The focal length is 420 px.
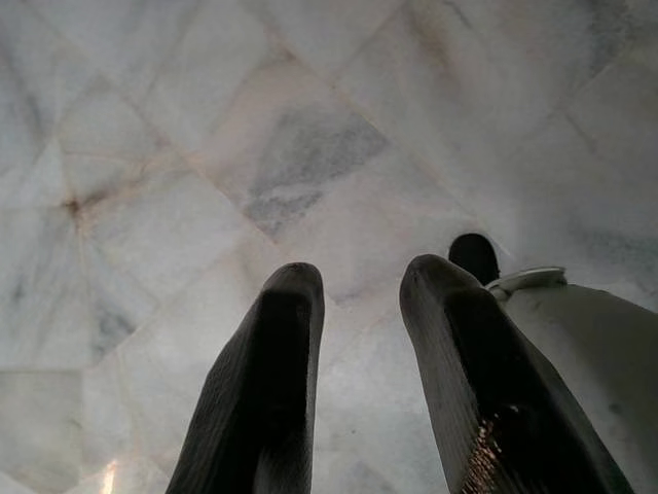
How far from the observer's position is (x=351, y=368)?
2.211ft

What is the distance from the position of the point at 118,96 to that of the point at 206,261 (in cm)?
34.9

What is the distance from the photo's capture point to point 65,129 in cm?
79.8

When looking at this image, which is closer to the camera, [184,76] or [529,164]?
[529,164]

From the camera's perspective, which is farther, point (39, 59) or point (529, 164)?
point (39, 59)

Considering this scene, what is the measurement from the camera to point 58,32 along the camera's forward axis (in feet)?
2.684

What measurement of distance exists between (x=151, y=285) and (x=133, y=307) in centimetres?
5.7

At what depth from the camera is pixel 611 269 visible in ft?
1.952

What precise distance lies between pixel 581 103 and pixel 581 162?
0.274 ft

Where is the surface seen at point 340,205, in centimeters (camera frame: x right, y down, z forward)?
(1.4, -6.5, 67.1)

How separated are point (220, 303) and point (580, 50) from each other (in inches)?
26.55

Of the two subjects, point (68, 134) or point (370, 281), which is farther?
point (68, 134)

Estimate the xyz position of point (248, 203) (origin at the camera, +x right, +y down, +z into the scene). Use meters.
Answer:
(-0.140, -0.072, 0.703)

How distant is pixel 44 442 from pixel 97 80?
0.716m

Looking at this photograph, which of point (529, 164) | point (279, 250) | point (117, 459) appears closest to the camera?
point (529, 164)

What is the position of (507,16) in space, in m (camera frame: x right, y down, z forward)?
(0.258, -0.338, 0.616)

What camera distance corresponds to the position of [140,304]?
2.488 ft

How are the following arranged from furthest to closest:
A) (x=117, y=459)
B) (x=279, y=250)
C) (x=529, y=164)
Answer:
(x=117, y=459) → (x=279, y=250) → (x=529, y=164)

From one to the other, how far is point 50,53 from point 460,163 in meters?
0.808

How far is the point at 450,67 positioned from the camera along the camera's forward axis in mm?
633

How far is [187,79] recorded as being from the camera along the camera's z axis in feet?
2.371

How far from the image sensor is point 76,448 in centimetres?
81.7

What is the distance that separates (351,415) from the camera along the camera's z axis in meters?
0.677
